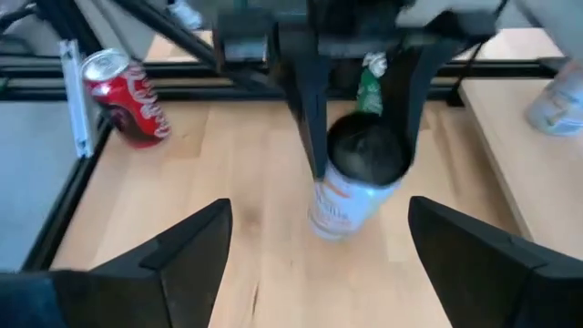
In a left-right mirrored copy of the photo, which side of the red can near 118,85 is the white can near 349,199 on, right or left?
left

Drawing a vertical line through the red can near 118,85, how many of the white can near 349,199 and the red can near 118,85 lie strictly to its right in the picture: one or none?
one

Calling sorted(objects, key=lambda o: o.y) on pixel coordinates with y pointing down, which is first, the white can near 349,199 or the red can near 118,85?
the red can

To touch the white can near 349,199, would the camera have to travel farther than the red can near 118,85 is from it?
no

